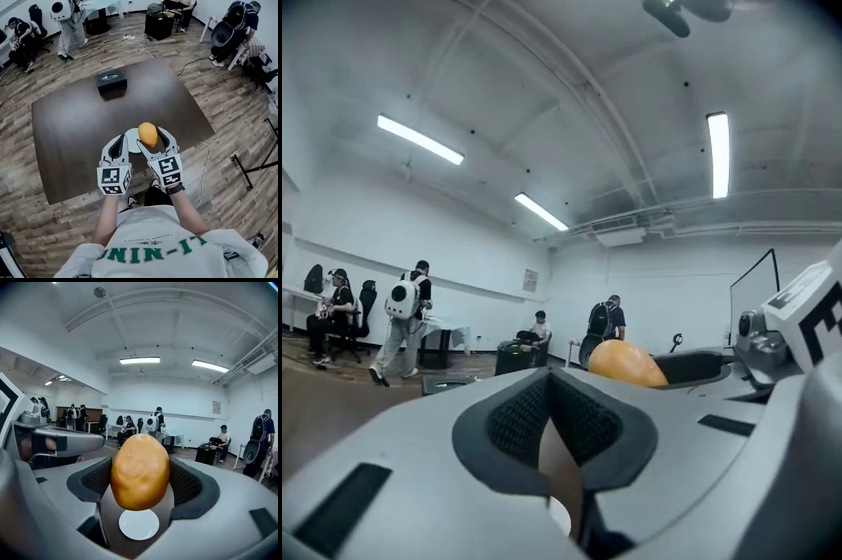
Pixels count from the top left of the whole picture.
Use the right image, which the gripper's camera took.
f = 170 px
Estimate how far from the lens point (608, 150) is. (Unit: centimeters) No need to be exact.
221
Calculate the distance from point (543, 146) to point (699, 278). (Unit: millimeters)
3864
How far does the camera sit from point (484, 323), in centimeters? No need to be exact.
383
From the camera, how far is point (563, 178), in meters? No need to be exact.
3.01
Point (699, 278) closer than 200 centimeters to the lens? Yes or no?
no
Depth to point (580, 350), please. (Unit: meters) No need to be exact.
2.51
